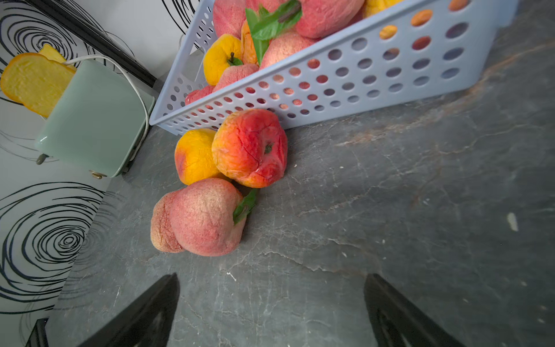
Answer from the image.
To tap the wrinkled pink peach @ (205, 204) on the edge nearest to the gripper, which edge should the gripper aim for, right or left as seen by the camera? Right.
Sideways bump of the wrinkled pink peach @ (205, 204) with the gripper: trailing edge is right or left, camera view? Right.
